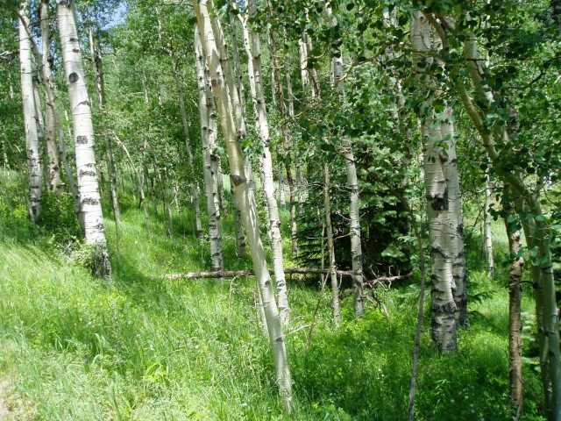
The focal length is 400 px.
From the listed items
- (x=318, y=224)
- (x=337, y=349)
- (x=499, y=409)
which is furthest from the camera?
(x=318, y=224)

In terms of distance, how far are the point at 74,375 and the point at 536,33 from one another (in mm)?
4108

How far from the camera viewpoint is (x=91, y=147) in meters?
5.61

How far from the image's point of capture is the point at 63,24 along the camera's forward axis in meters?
5.55

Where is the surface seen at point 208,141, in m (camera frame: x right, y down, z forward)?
(-1.71, -1.63, 9.48)

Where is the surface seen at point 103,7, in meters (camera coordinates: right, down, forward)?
(-8.17, -9.39, 18.56)

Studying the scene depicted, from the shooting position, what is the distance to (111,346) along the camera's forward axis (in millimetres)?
3613

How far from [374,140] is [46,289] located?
20.2 ft

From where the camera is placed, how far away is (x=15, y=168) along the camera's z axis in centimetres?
1478

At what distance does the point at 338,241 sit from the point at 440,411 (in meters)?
5.57

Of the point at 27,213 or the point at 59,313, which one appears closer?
the point at 59,313

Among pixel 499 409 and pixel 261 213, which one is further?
pixel 261 213

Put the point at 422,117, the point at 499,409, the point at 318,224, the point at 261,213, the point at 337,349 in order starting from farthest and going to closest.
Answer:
the point at 261,213
the point at 318,224
the point at 337,349
the point at 499,409
the point at 422,117

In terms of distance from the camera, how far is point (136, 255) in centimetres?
907

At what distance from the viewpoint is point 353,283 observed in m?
8.18

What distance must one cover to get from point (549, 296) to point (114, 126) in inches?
469

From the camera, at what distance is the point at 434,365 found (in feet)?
15.7

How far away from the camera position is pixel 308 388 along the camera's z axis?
12.8 ft

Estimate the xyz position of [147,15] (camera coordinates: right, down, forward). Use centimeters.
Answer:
(-428, -628, 1292)

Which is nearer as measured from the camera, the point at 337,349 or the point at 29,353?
the point at 29,353

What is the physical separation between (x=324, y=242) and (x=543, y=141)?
256 inches

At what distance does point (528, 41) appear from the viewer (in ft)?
8.36

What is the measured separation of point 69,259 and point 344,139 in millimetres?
4335
